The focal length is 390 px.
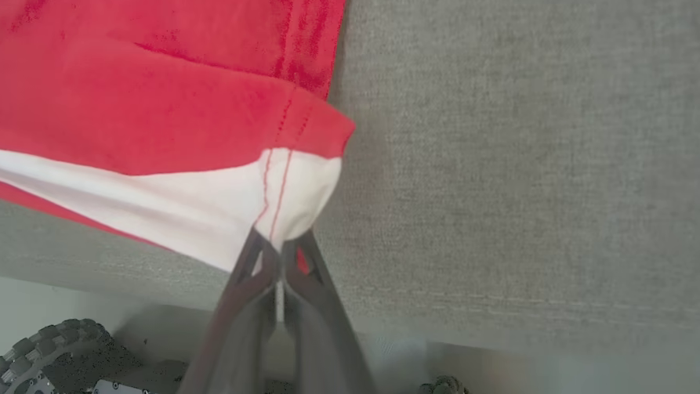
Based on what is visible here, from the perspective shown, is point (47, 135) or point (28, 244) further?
point (28, 244)

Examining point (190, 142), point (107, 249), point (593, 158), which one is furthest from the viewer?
point (107, 249)

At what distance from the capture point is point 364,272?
15.1 cm

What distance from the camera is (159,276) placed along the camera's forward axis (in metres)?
0.18

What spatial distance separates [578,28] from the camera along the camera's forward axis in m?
0.14

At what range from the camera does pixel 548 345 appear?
5.65 inches

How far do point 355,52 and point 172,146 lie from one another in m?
0.09

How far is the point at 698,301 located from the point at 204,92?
0.19m

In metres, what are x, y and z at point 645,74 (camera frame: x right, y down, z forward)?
(0.093, -0.039, 0.135)

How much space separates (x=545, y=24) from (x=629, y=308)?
98 mm

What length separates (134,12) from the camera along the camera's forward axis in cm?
16.7

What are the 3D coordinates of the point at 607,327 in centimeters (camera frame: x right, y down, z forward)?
(8.6, 4.4, 13.8)

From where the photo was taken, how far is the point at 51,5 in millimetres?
175

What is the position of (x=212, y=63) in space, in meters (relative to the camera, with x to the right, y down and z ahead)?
(-0.058, -0.057, 0.159)

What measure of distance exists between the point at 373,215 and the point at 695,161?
100 millimetres

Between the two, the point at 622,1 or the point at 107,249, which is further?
the point at 107,249

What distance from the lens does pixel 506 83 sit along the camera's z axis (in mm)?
144

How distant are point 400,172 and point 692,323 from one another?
0.10m

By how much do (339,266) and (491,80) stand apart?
0.285 ft

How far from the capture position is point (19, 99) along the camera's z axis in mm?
172

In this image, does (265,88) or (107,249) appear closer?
(265,88)

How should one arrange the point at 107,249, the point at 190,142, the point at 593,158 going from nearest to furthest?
the point at 593,158 → the point at 190,142 → the point at 107,249

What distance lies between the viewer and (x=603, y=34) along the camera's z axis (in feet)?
0.45
